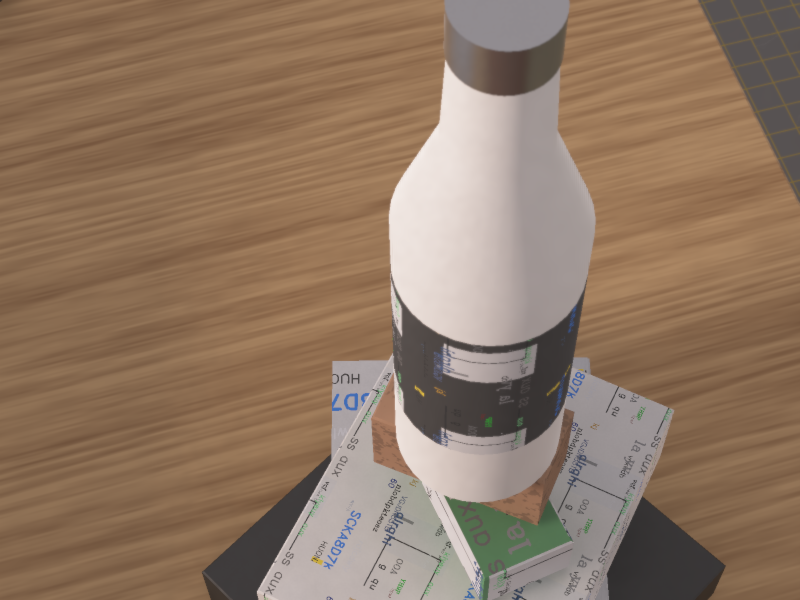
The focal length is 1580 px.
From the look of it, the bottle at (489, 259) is 43.3 cm from the camera.
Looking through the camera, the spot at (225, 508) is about 75.5 cm away.
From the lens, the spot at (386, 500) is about 63.5 cm away.
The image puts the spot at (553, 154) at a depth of 42.2 cm.
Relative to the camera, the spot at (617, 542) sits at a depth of 65.0 cm.
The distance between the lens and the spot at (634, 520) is 71.0 cm.
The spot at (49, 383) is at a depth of 79.1 cm.
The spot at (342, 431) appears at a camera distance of 70.3 cm.
